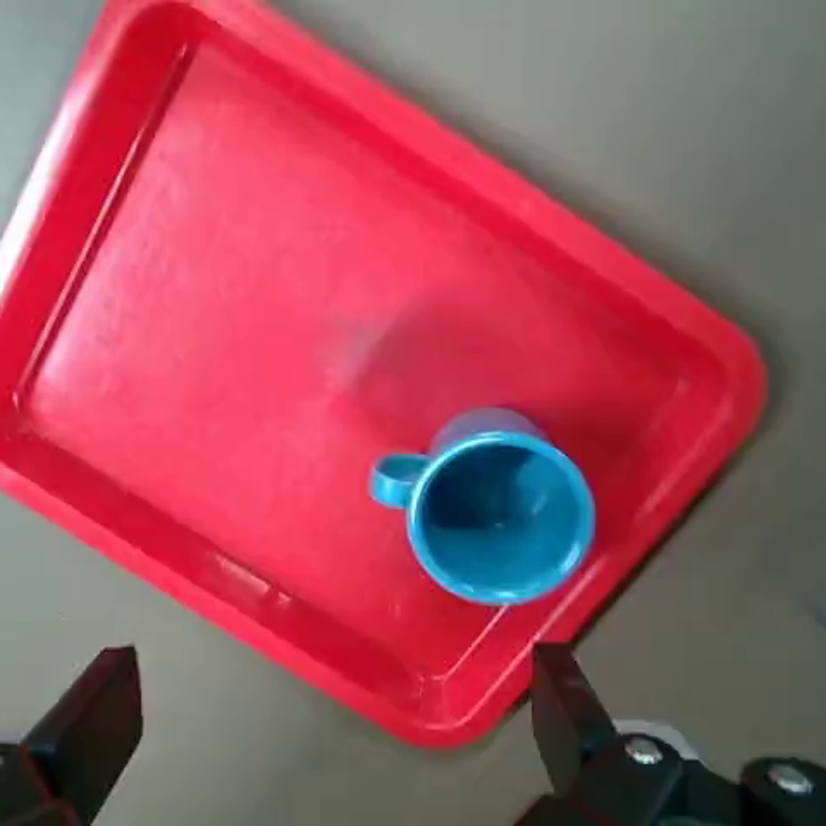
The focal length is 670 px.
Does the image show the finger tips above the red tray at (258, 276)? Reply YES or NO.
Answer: NO.
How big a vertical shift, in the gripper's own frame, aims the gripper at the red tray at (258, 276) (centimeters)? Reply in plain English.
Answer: Just 10.3 cm up.
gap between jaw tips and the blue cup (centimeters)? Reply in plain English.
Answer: About 19.8 cm from the blue cup.
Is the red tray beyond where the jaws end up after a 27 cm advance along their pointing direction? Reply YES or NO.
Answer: NO
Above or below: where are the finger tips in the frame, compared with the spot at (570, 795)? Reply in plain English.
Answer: In the frame, the finger tips are above the spot at (570, 795).
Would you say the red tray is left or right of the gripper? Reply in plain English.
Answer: Left for the red tray.
